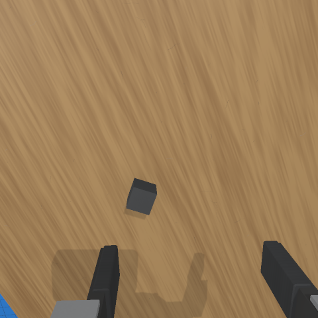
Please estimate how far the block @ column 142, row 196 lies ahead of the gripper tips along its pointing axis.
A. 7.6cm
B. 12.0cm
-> A
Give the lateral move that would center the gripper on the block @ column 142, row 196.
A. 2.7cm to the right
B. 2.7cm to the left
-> B
